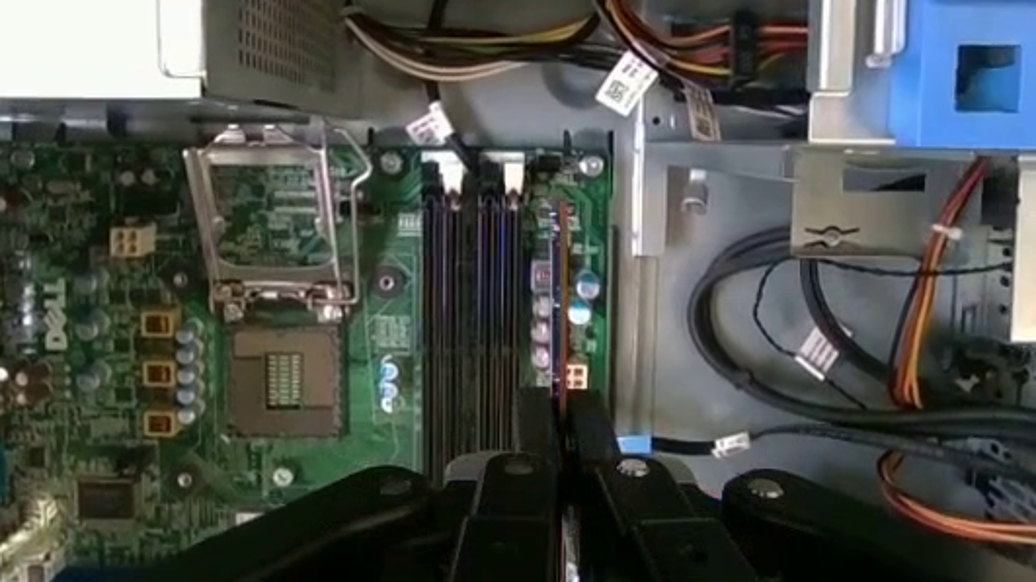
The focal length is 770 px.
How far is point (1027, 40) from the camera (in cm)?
12.4
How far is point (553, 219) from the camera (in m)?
0.279
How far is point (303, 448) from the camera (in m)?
0.286
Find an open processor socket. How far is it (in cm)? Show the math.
Location: (281, 379)
Edges: (229, 381), (340, 381)
Size in pixels = 340 - 229 = 111 px
Physical size ≈ 4.1 cm
Depth = focal length · physical size / size in pixels = 770 · 4.1 / 111 = 28.4 cm
